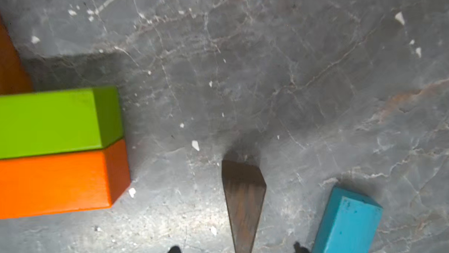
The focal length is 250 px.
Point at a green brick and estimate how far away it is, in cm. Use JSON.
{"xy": [34, 124], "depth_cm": 12.5}
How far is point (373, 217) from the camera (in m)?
0.159
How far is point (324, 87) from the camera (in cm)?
16.2
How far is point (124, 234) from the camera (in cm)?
16.4
